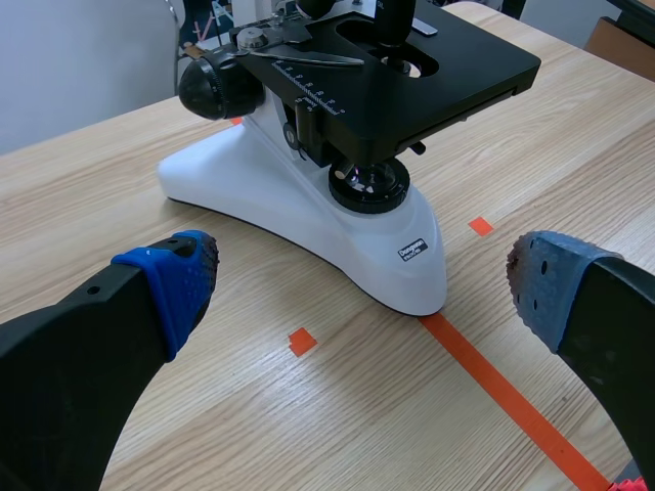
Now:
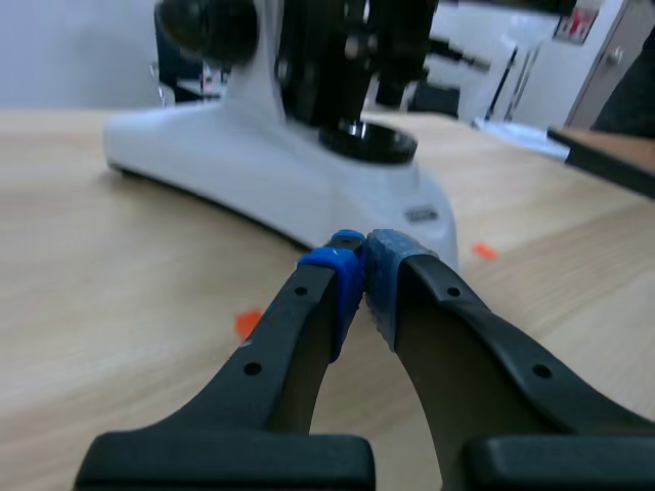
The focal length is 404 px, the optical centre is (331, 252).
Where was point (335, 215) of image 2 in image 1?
[347, 254]
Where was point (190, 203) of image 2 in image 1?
[238, 221]
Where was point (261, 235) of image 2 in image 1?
[296, 248]
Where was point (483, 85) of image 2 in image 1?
out of view
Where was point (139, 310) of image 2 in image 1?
[227, 340]
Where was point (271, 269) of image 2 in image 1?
[307, 284]
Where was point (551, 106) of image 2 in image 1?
out of view
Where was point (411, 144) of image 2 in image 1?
[404, 184]
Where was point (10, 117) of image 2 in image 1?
[75, 142]
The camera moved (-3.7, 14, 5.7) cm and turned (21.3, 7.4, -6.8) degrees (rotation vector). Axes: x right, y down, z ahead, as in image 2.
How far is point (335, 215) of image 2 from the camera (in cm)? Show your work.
Match in image 1: (347, 254)
Lens distortion: small
With the camera's turn undone = (347, 254) rotated by (-21.3, -7.4, 6.8) degrees = (284, 411)
Parallax in y = 411 - 215 = 196 px
Pixels from centre = 411 - 252 = 159 px
Depth = (focal length * move down - pixels from centre * move ahead) / parallax = (404 * 14 - 159 * 5.7) / 196 = (5656 - 906.3) / 196 = 4749.7 / 196 = 24.2 cm
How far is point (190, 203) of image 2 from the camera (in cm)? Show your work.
Match in image 1: (238, 221)
Lens distortion: small
With the camera's turn undone = (238, 221) rotated by (-21.3, -7.4, 6.8) degrees = (171, 361)
Parallax in y = 361 - 203 = 158 px
Pixels from centre = 361 - 252 = 109 px
Depth = (focal length * move down - pixels from centre * move ahead) / parallax = (404 * 14 - 109 * 5.7) / 158 = (5656 - 621.3) / 158 = 5034.7 / 158 = 31.9 cm
